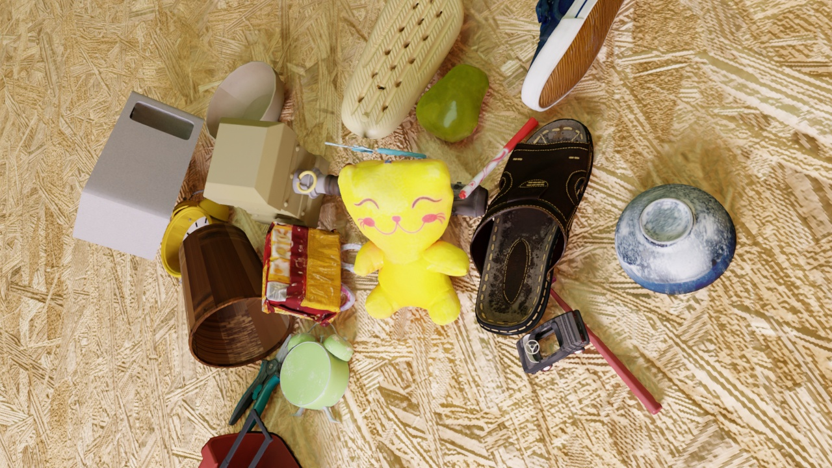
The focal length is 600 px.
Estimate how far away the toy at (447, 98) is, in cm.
77.5
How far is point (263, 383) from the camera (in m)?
0.780
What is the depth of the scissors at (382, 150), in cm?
79.5
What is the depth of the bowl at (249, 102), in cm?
98.1
